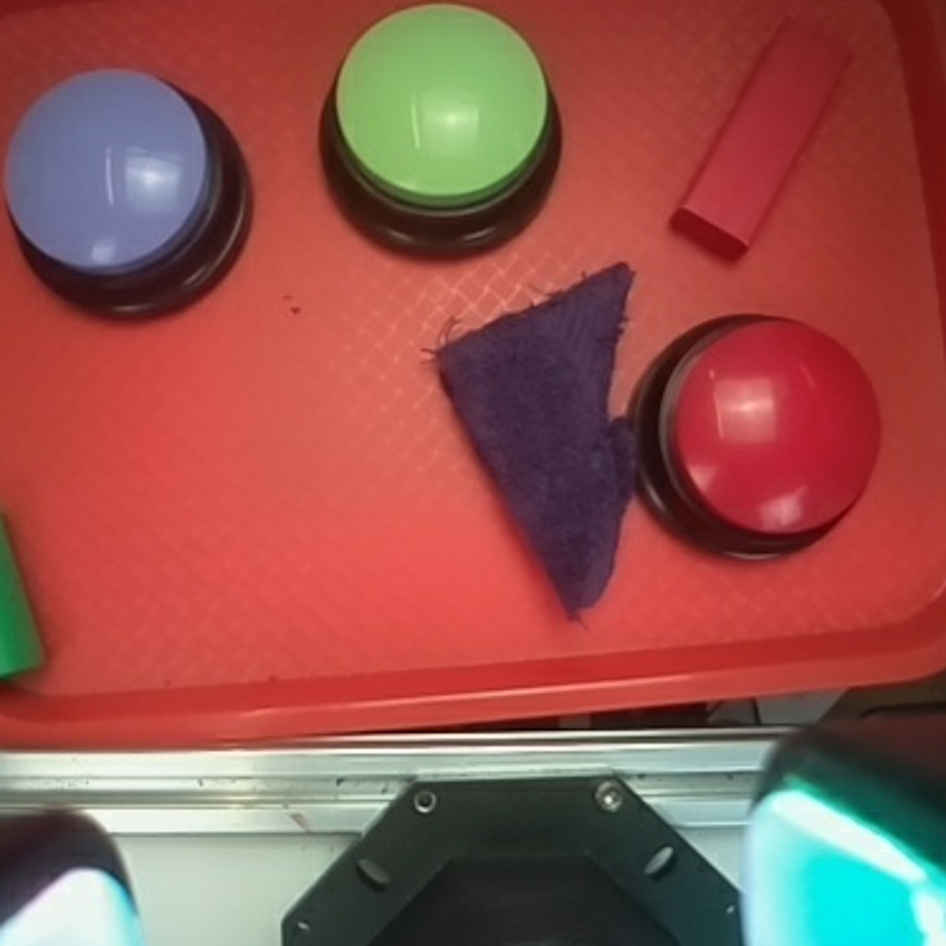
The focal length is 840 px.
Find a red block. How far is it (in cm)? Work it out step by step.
Position in the image: (757, 132)
Edge pixels: (729, 122), (798, 159)
Size in the image = sqrt((798 - 729)^2 + (159 - 122)^2) = 78 px
Real size: about 3.0 cm
Distance from the camera = focal length * real size / size in the image = 840 * 3.0 / 78 = 32.3 cm
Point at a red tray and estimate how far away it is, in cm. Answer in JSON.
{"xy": [448, 689], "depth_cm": 29.6}
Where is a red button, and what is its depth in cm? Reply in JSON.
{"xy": [767, 423], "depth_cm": 27.8}
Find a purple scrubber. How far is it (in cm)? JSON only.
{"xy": [552, 438], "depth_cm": 28.8}
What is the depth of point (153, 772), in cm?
28.9
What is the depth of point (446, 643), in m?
0.305
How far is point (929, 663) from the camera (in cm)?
30.6
